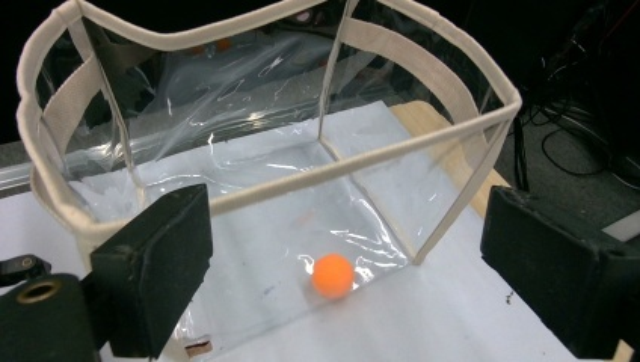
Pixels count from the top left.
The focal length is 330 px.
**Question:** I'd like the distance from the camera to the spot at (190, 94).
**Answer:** about 28.0 cm

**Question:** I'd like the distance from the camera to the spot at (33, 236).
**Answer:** about 32.7 cm

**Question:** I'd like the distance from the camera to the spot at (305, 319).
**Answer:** about 30.6 cm

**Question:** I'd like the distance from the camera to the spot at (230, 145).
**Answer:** about 41.6 cm

